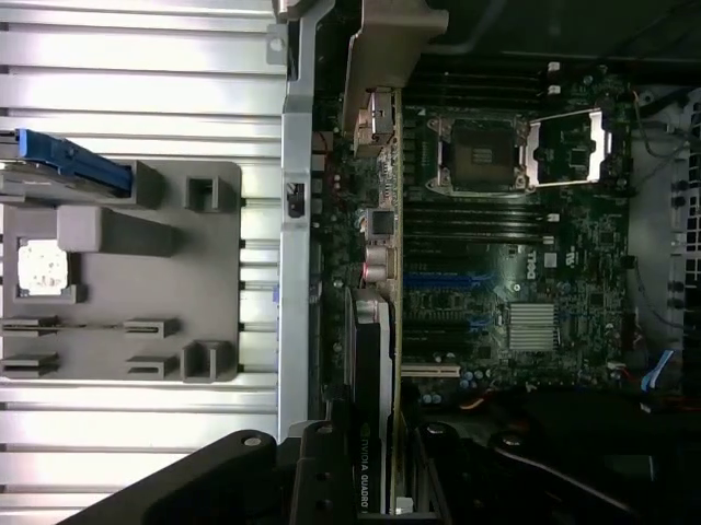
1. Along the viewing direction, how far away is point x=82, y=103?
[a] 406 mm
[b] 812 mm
a
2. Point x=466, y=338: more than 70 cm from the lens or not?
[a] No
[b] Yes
a
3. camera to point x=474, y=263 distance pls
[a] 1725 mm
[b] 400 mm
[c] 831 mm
b
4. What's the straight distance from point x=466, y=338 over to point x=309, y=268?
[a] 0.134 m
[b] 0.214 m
b
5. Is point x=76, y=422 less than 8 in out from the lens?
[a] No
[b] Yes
a
